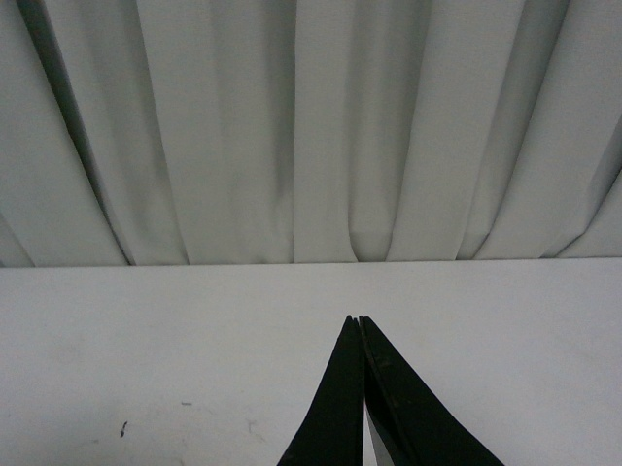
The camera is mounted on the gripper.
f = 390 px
Input: I'm trying to figure out if the spot at pixel (57, 177) or the spot at pixel (203, 58) is closer to the camera. Which? Tell me briefly.
Output: The spot at pixel (203, 58) is nearer.
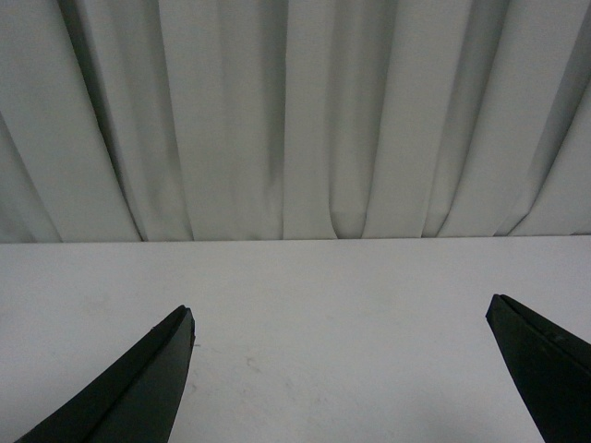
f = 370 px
Input: I'm trying to figure out if the spot at pixel (315, 399) or the spot at pixel (342, 343) is closer to the camera. Which? Tell me briefly.
Output: The spot at pixel (315, 399) is nearer.
